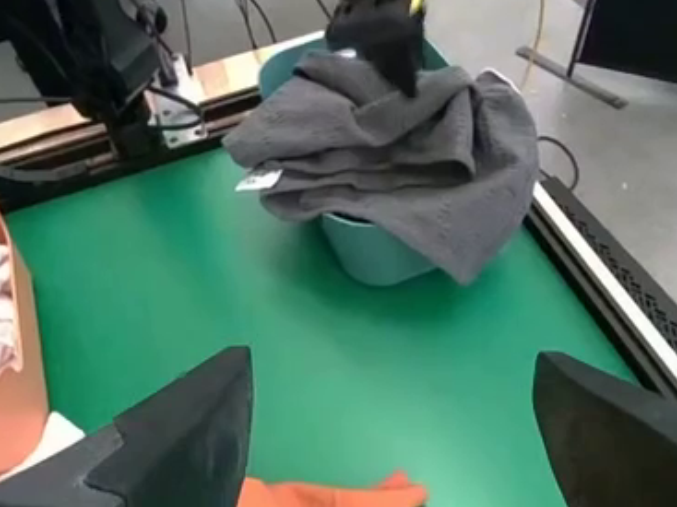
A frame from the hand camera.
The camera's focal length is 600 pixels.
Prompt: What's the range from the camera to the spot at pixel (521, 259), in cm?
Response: ~61.0 cm

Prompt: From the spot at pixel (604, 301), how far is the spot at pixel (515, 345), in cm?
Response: ~9.5 cm

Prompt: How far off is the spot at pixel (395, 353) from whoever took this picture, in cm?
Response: ~55.4 cm

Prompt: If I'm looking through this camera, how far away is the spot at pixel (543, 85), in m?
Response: ~2.150 m

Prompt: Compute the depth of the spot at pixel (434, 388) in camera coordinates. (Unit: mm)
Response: ~528 mm

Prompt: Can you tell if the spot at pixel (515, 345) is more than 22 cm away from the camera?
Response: Yes

